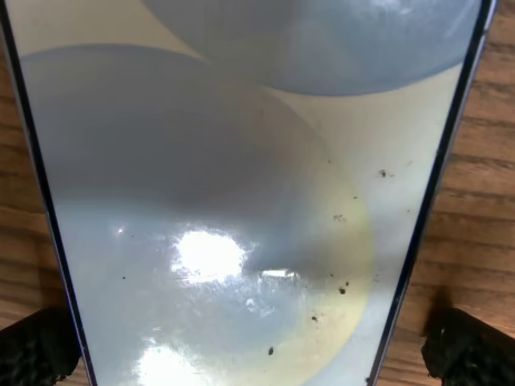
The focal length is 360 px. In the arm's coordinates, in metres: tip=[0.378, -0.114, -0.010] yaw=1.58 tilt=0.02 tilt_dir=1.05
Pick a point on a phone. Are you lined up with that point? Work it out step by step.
Phone: pixel (240, 122)
Where the gripper would land: (233, 329)
Offset right in the image ≈ 0.001 m
Offset up in the image ≈ 0.056 m
Image right, in the arm's axes = (cos(yaw), sin(yaw)) = (cos(1.58), sin(1.58)) = (-0.009, 1.000)
Image up, in the arm's axes = (-sin(yaw), cos(yaw)) = (-1.000, -0.009)
Move = offset right · image right + offset up · image up = 0.001 · (-0.009, 1.000) + 0.056 · (-1.000, -0.009) = (-0.056, 0.000) m
Goal = tip + move = (0.378, -0.114) + (-0.056, 0.000) = (0.322, -0.114) m
Length of the move = √((-0.056)² + 0.000²) = 0.056 m
Lined up (within 0.02 m)? 0.056 ≥ 0.02, so no
